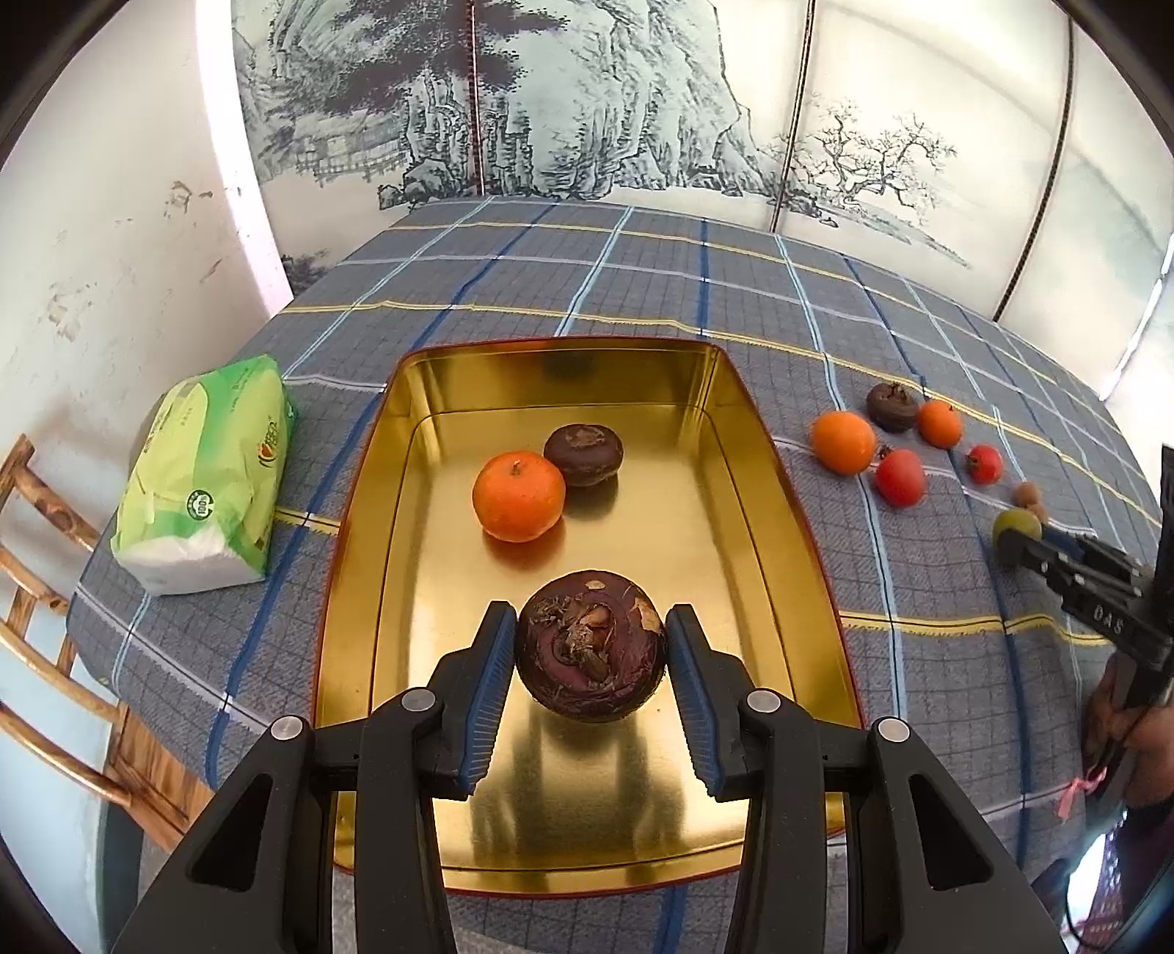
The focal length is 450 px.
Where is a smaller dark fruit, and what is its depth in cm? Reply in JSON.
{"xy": [583, 453], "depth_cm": 21.2}
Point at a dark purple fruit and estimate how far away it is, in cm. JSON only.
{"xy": [590, 649], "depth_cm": 10.4}
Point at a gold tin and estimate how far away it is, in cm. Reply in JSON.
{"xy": [366, 468], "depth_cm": 17.4}
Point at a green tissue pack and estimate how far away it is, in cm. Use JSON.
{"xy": [208, 468], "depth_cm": 16.5}
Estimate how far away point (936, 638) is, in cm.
17.8
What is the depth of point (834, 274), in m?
0.445
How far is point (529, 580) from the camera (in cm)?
19.7
